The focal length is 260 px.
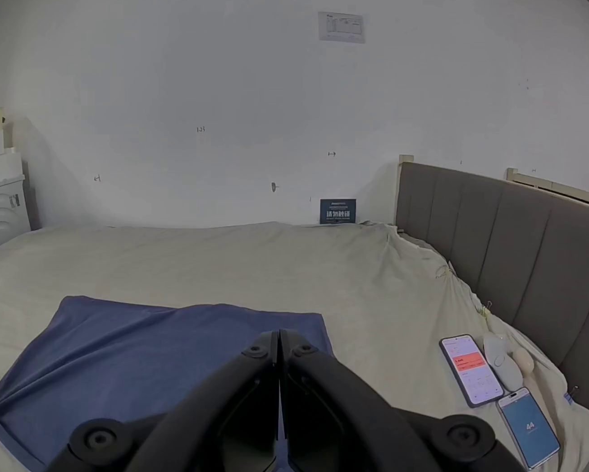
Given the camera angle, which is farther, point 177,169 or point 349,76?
point 177,169

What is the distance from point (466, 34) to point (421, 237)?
1.221 meters

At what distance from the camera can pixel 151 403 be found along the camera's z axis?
309 millimetres

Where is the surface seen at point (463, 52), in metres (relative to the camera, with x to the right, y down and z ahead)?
(0.939, -0.976, 0.956)

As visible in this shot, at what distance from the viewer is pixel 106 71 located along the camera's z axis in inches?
35.75

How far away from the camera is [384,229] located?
41.57 inches

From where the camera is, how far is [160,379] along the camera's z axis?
0.356 m

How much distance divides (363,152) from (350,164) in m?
0.083

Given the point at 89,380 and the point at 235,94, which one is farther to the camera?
the point at 235,94

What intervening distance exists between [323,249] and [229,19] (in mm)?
1127

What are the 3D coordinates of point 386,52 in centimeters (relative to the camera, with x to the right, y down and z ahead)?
(45.8, -87.3, 97.5)

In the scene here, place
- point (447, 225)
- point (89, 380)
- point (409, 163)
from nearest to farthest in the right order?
point (89, 380) < point (447, 225) < point (409, 163)

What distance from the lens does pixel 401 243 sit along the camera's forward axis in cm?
86.5

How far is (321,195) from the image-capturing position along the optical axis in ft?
3.936

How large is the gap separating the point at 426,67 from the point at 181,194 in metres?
1.398

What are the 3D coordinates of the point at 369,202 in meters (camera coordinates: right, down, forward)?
(0.371, -0.160, 1.221)

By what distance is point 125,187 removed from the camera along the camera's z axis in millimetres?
1125

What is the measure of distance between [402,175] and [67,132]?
1803mm

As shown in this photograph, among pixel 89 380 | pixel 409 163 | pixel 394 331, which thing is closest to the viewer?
pixel 89 380

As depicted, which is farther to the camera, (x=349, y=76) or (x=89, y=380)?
(x=349, y=76)

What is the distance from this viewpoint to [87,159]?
3.466 feet

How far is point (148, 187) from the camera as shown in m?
1.135

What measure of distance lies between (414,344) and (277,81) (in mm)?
1113
